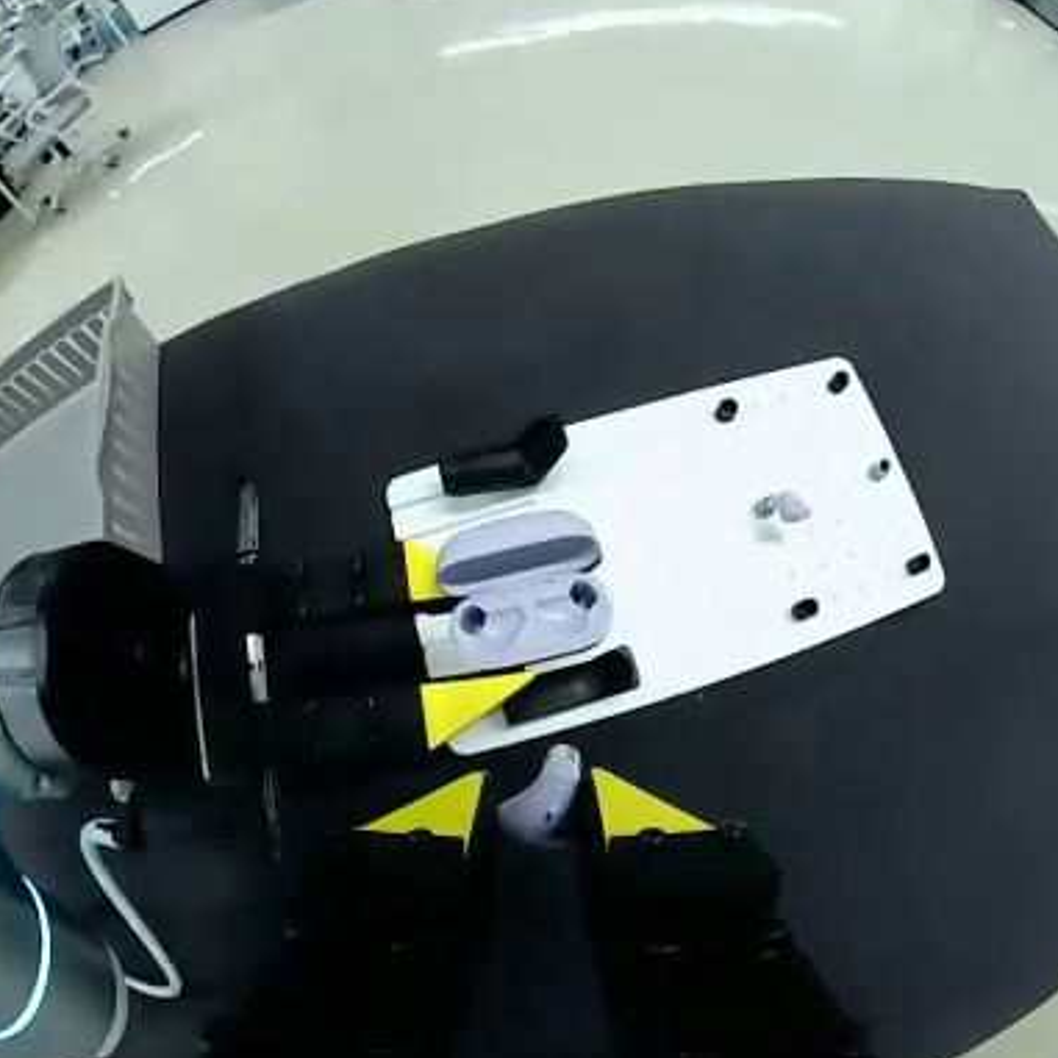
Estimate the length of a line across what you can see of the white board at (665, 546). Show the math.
True size ≈ 15.6 cm
Opposite edges: (625, 412), (706, 684)
Apparent size = √((706 - 625)² + (684 - 412)²) = 284 px
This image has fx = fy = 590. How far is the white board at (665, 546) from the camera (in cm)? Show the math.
Distance = focal length · true size / apparent size = 590 · 15.6 / 284 = 32.4 cm
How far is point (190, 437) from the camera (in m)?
0.35
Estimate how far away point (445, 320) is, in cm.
35.3
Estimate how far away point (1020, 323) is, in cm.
34.0
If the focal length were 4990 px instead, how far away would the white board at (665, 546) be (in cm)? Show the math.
Distance = focal length · true size / apparent size = 4990 · 15.6 / 284 = 274.1 cm
